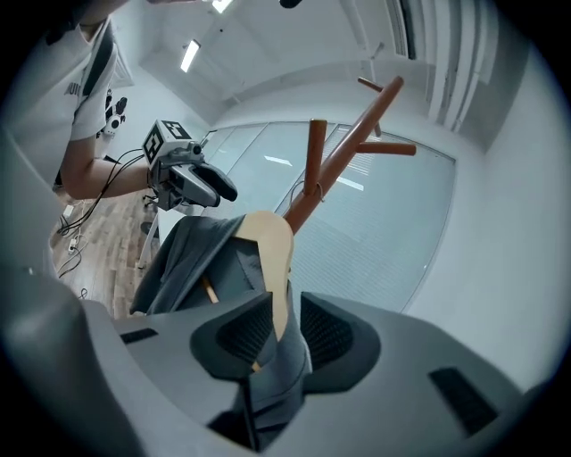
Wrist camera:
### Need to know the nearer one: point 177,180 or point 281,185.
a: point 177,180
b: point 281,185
a: point 177,180

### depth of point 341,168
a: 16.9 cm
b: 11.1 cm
a: 16.9 cm

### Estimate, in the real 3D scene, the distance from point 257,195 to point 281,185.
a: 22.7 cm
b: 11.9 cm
a: 22.7 cm

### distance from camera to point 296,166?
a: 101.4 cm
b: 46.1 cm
a: 101.4 cm

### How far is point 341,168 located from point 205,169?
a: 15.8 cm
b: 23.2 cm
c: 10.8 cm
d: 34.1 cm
b: 23.2 cm

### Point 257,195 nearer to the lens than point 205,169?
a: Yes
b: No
b: No

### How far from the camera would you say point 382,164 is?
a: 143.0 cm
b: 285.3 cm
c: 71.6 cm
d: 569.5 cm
c: 71.6 cm

